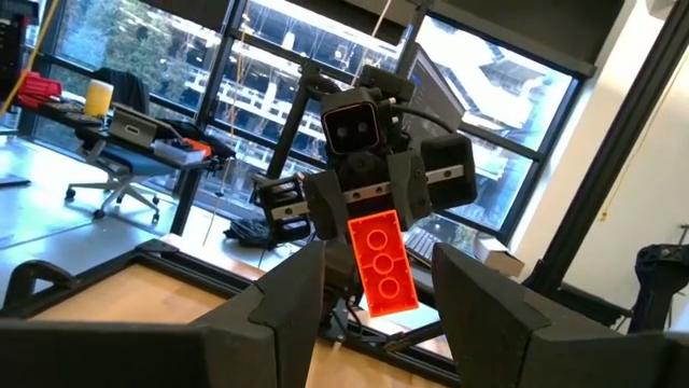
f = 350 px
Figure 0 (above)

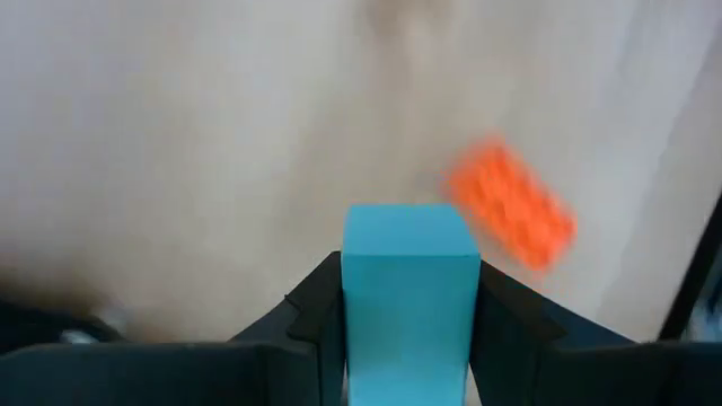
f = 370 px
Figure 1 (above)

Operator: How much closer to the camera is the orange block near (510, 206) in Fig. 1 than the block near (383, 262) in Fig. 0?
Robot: 6.6cm
